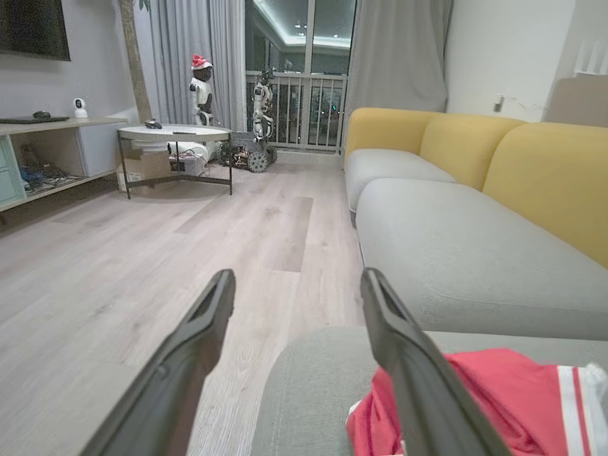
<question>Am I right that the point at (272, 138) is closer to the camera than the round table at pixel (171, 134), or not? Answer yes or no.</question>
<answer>no</answer>
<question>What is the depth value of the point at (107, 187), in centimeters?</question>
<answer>248.1 centimeters</answer>
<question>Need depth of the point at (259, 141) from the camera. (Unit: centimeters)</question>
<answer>332.0 centimeters</answer>
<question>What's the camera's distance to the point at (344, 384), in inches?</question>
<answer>16.3 inches</answer>
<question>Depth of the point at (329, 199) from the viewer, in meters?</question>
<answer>2.487 meters</answer>
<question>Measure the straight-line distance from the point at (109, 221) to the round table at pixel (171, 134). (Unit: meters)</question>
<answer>0.704 meters</answer>
